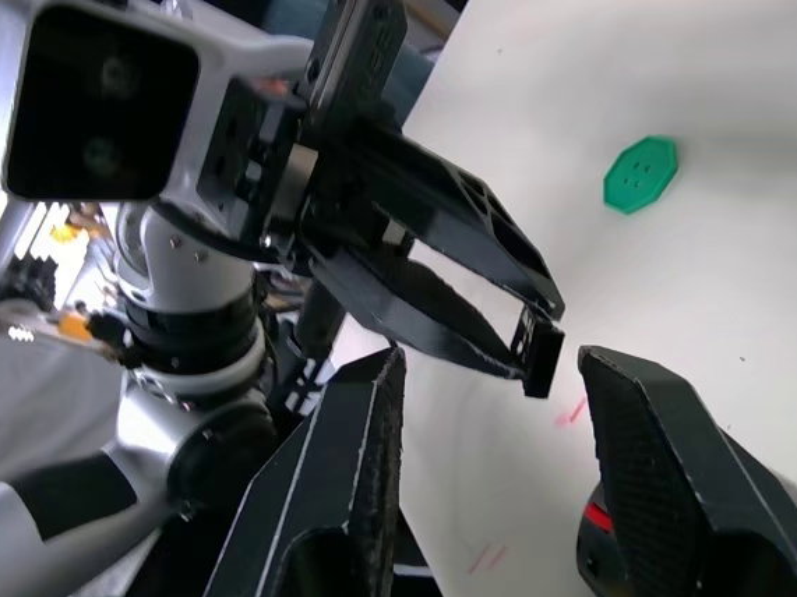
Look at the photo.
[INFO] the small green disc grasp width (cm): 4.5
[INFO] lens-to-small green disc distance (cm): 28.9
